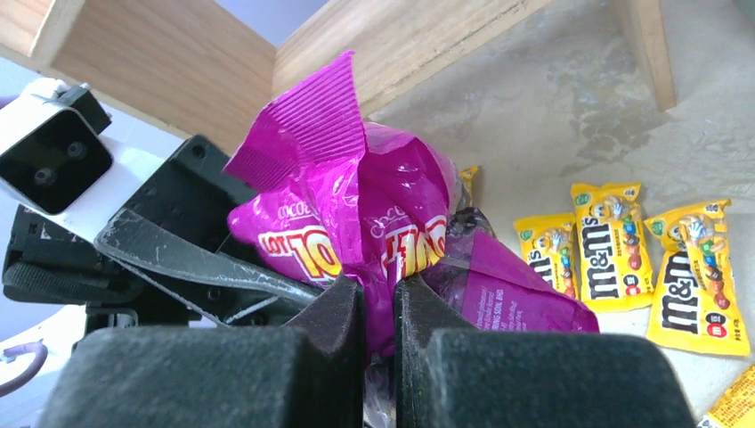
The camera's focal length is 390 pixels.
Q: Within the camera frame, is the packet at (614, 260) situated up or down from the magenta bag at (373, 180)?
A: down
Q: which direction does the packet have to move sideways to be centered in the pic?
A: left
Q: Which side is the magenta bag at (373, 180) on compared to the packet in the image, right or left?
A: left
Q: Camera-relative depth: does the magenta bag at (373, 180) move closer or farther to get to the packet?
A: farther
